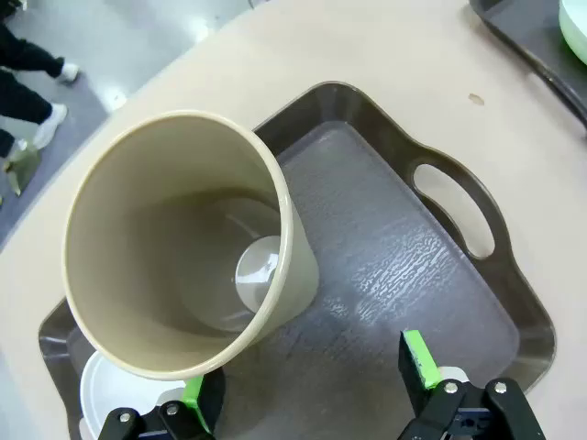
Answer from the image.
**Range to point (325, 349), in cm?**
roughly 23.2 cm

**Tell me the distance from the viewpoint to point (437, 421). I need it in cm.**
roughly 7.5 cm

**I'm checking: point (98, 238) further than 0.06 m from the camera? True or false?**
true

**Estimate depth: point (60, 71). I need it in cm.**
roughly 131.8 cm

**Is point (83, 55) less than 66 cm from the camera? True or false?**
false

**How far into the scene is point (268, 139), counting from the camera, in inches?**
roughly 9.9 in

